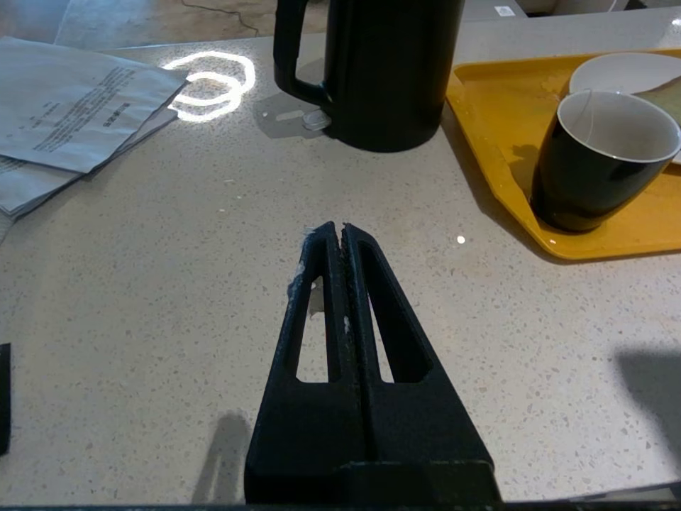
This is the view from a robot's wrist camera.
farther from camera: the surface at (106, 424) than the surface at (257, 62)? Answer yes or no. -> no
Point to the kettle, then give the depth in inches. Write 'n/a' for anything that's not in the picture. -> (389, 72), 17.2 inches
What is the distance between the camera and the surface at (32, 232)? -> 15.8 inches
